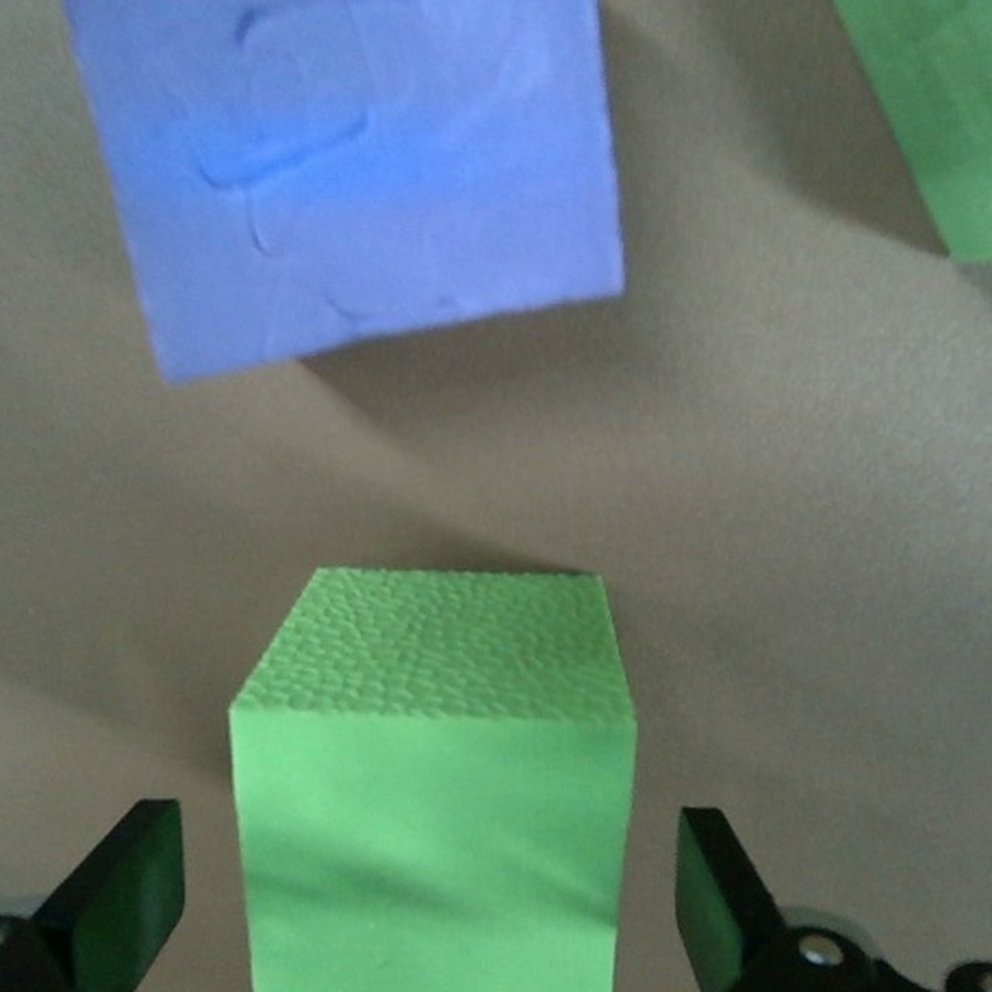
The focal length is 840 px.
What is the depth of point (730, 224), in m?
0.16
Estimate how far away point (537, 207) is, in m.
0.10
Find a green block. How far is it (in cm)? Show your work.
Location: (437, 726)
Edges: (237, 796), (628, 807)
Apparent span = √((628 - 237)² + (807 - 796)²) = 391 px
True span ≈ 5.8 cm
Distance = focal length × true span / apparent span = 840 × 5.8 / 391 = 12.5 cm
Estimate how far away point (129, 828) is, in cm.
13.6
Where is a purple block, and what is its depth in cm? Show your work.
Location: (339, 172)
Edges: (115, 191), (611, 135)
Apparent span = √((611 - 115)² + (191 - 135)²) = 499 px
True span ≈ 6.0 cm
Distance = focal length × true span / apparent span = 840 × 6.0 / 499 = 10.1 cm
